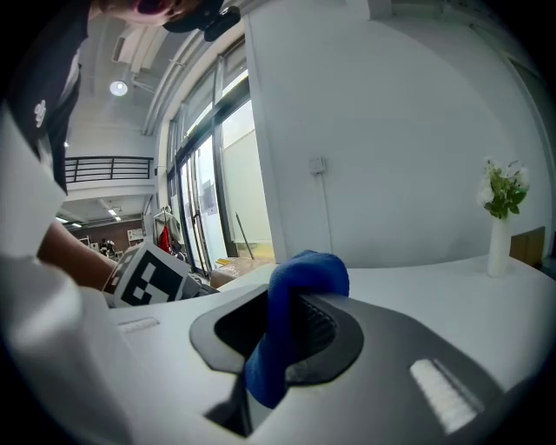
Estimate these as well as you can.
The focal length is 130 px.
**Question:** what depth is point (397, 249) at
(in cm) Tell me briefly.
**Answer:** Point (397, 249) is at a depth of 47.9 centimetres.

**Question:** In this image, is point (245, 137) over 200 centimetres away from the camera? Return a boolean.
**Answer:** false

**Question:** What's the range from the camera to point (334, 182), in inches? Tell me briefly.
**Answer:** The range from the camera to point (334, 182) is 23.6 inches.

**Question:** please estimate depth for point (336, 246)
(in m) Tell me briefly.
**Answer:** Measured from the camera, point (336, 246) is 0.640 metres away.

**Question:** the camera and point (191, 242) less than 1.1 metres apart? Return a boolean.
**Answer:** false

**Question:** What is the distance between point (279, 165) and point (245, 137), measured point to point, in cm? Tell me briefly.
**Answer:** In the real scene, point (279, 165) and point (245, 137) are separated by 80.1 centimetres, point to point.

